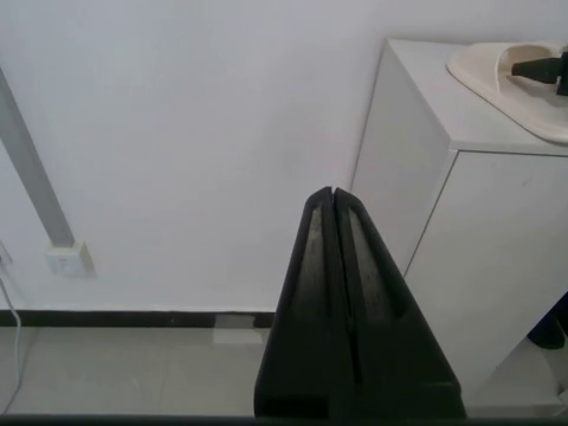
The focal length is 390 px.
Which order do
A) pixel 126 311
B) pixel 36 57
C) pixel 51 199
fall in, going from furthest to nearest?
1. pixel 126 311
2. pixel 51 199
3. pixel 36 57

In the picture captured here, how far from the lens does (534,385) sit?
59.3 cm

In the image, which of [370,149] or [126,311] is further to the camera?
[126,311]

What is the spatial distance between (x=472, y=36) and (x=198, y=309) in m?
0.58

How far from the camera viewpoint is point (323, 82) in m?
0.42

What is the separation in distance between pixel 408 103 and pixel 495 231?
123 millimetres

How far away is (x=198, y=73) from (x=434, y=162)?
26.9 cm

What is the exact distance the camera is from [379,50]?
0.40 m

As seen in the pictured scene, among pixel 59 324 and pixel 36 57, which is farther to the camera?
pixel 59 324

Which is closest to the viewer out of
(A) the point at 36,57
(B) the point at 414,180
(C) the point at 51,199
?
(B) the point at 414,180

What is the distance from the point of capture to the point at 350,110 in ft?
1.45

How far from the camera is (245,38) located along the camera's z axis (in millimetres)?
391

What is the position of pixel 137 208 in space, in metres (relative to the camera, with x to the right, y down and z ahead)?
(-0.198, -0.006, 0.535)

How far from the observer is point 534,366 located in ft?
2.02

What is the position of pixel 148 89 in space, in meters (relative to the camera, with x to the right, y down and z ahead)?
(-0.145, -0.133, 0.423)

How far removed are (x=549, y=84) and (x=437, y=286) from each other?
0.607 feet

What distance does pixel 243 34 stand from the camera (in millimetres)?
389

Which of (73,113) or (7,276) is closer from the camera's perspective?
(73,113)

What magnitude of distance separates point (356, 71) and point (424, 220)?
0.678 feet

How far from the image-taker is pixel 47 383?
25.58 inches

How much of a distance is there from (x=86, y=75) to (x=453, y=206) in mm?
382

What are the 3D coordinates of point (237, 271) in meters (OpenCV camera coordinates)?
(-0.075, 0.095, 0.630)

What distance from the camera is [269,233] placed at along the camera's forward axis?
1.878 ft
